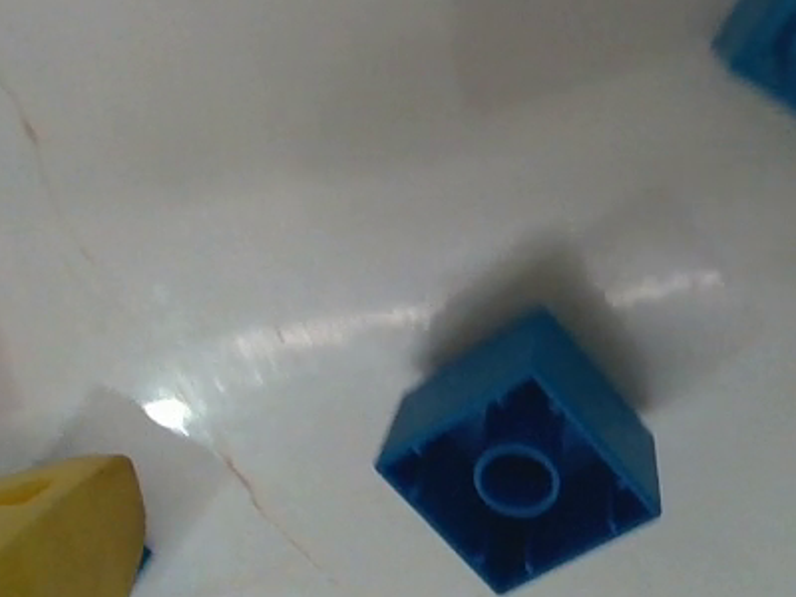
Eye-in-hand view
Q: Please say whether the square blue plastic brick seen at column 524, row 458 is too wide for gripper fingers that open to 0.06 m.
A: No
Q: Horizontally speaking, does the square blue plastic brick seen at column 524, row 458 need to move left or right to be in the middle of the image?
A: left
